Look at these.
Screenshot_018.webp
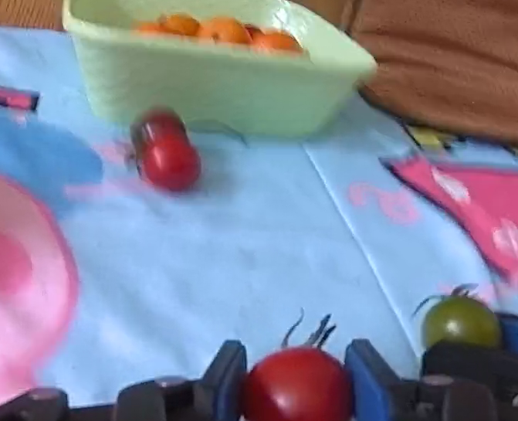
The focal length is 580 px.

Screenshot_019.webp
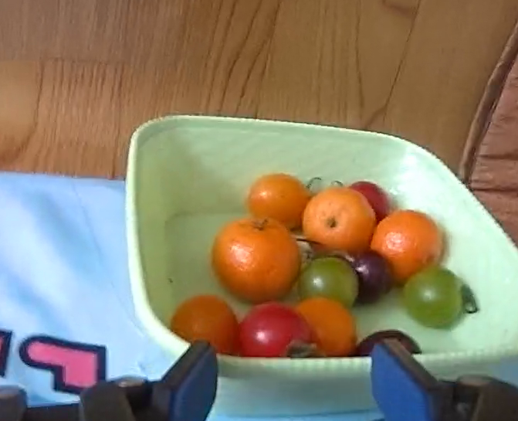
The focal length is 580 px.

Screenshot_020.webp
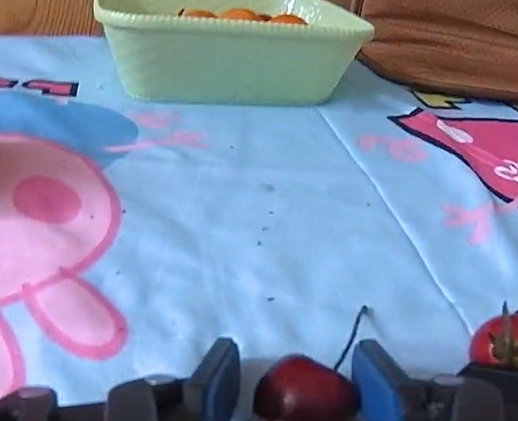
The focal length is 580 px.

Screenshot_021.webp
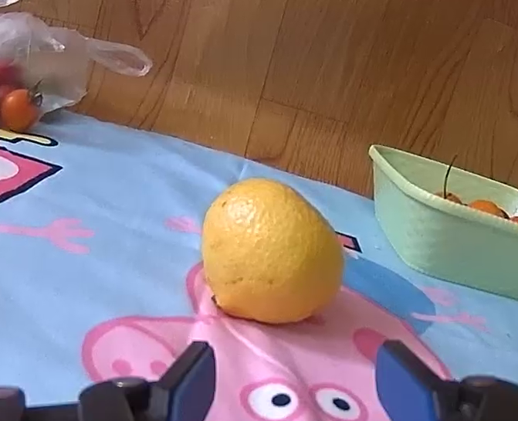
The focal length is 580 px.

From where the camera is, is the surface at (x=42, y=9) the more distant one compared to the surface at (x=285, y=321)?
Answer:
Yes.
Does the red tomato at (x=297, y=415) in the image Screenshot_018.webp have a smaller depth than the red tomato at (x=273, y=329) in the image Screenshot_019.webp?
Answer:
Yes.
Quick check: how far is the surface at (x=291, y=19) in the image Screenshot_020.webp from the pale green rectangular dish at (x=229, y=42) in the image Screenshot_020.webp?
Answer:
11.0 centimetres.
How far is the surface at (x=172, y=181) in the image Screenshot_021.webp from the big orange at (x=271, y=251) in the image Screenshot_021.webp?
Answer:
18.5 centimetres.
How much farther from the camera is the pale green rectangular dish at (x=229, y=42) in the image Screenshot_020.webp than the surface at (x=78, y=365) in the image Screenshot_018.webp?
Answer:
14.8 centimetres.
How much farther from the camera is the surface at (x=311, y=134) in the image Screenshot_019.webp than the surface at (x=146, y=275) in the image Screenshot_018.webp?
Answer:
11.9 centimetres.
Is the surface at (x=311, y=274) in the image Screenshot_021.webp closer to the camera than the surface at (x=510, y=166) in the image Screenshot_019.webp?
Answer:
Yes.
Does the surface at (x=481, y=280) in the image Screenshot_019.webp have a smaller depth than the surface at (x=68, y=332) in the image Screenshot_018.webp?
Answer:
No.
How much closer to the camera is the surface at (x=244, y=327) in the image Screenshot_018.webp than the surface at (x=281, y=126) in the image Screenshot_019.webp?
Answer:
12.5 centimetres.
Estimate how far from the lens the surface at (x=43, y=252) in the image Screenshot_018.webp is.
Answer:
20.2 centimetres.
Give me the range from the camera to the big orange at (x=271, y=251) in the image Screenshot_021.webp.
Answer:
23.1 centimetres.
